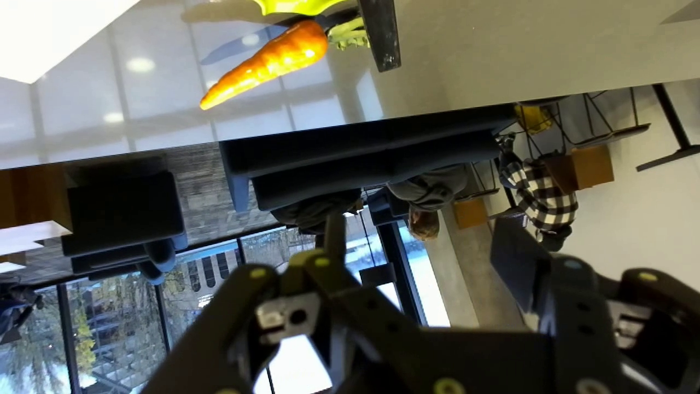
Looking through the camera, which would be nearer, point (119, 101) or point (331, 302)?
point (331, 302)

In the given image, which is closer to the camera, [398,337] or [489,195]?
[398,337]

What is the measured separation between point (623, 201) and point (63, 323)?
6.889 m

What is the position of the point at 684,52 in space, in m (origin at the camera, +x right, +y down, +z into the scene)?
(0.716, -0.310, 0.859)

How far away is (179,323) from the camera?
5918mm

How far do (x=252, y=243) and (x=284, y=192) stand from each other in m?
4.739

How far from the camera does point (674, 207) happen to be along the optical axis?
317.1cm

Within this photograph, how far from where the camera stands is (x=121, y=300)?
5.819m

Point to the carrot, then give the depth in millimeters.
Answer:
(270, 61), 379 millimeters

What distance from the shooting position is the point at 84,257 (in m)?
2.989

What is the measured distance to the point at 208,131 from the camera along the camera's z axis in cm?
57.2

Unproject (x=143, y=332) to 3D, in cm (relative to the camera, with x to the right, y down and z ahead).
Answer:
(-296.9, 194.6, 576.5)

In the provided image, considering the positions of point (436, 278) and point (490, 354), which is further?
point (436, 278)

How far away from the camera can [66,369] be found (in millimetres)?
5397

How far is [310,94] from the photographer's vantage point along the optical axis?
0.554 meters

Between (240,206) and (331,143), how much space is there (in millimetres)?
910

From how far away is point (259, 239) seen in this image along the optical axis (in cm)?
658.0

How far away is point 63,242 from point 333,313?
117.99 inches
